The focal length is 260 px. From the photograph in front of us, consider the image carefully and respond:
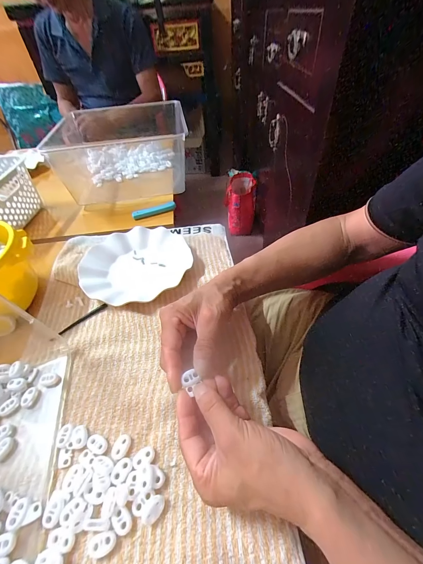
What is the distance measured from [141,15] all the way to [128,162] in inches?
39.40

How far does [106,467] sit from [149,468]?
0.042 metres

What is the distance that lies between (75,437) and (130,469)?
7.1 cm

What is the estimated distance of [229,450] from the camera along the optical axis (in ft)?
0.644

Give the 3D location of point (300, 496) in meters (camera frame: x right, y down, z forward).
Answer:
(0.061, 0.147, 0.177)

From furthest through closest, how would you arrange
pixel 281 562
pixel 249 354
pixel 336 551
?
1. pixel 249 354
2. pixel 281 562
3. pixel 336 551

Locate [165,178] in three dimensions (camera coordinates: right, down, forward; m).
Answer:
(-0.131, -0.293, 0.733)

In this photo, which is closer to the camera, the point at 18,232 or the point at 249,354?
the point at 249,354

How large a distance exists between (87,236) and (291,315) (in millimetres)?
431

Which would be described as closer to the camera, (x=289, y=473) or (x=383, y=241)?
(x=289, y=473)

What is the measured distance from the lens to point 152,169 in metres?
0.743

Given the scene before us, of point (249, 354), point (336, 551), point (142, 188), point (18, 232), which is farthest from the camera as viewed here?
point (142, 188)

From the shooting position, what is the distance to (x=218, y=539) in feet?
0.720

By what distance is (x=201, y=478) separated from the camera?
0.689ft

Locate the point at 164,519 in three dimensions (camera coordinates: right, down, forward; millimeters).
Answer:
(-42, 213, 232)

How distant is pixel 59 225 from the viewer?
608 millimetres

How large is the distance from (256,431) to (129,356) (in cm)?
19.8

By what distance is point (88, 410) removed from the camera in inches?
11.78

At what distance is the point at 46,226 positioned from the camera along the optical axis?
610 mm

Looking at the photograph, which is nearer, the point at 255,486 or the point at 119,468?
the point at 255,486

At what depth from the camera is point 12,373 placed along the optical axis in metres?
0.318

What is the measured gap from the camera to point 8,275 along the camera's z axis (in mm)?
353

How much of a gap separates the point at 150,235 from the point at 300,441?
1.328 ft
